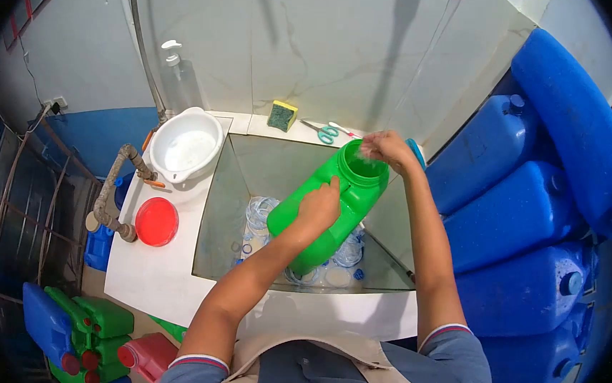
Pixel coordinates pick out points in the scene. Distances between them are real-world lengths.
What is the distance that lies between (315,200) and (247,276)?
0.591 ft

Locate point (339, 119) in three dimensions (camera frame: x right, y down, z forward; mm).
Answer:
(106, -227, 669)

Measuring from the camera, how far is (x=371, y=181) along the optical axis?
0.489 m

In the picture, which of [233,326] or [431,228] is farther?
[431,228]

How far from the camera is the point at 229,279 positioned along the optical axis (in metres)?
0.305

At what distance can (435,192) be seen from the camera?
0.594 m

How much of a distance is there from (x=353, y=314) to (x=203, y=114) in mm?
634

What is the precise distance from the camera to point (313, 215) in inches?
15.06

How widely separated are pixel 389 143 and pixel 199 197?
0.457 meters

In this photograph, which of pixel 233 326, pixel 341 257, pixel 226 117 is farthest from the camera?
pixel 341 257

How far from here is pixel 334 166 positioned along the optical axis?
20.69 inches

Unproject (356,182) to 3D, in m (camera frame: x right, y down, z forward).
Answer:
(0.113, -0.020, 0.492)

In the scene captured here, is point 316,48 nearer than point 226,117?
Yes

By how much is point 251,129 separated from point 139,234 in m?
0.439

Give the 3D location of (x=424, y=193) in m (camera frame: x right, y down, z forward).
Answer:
(0.205, 0.004, 0.343)

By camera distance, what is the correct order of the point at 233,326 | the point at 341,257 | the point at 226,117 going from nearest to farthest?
1. the point at 233,326
2. the point at 226,117
3. the point at 341,257

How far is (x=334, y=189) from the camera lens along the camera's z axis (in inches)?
16.57

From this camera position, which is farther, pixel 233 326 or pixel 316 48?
pixel 316 48

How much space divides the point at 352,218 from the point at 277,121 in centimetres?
34.8

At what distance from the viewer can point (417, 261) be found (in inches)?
13.28

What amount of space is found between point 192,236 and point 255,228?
0.435m

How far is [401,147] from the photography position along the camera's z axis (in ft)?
1.219

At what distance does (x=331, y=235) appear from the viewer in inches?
18.55
